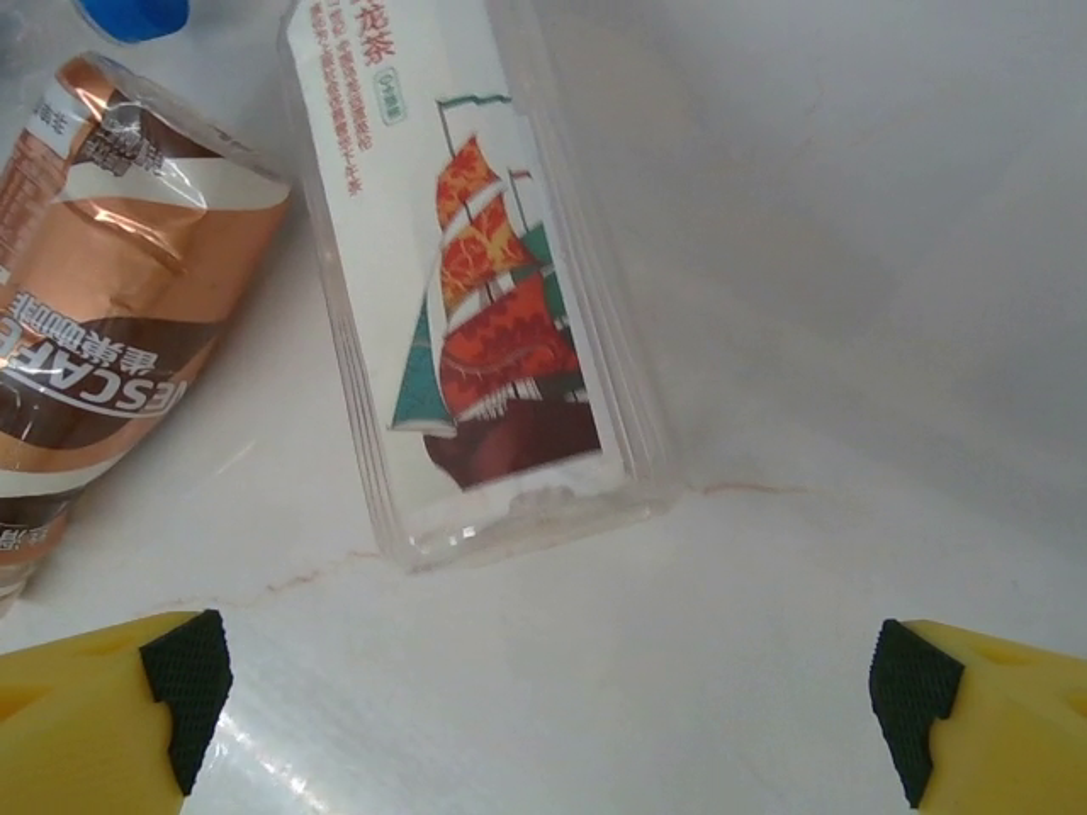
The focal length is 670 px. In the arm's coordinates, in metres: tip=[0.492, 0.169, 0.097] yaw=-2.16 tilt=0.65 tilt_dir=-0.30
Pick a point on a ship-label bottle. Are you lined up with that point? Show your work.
Ship-label bottle: pixel (476, 287)
Where the gripper would land if lowered vertically: (613, 584)
Offset right in the picture: about -0.016 m
Offset up in the picture: about 0.058 m
Picture right, in the arm's axes = (cos(yaw), sin(yaw)) = (cos(-2.16), sin(-2.16)) = (-0.556, -0.831)
Picture up, in the arm's axes = (-sin(yaw), cos(yaw)) = (0.831, -0.556)
Move = offset right * picture right + offset up * picture up = -0.016 * (-0.556, -0.831) + 0.058 * (0.831, -0.556) = (0.057, -0.019) m
New position = tip + move = (0.492, 0.169) + (0.057, -0.019) = (0.549, 0.150) m
Length of the move = sqrt(0.057^2 + (-0.019)^2) = 0.060 m
Lined up (within 0.02 m)? 0.060 >= 0.02, so no
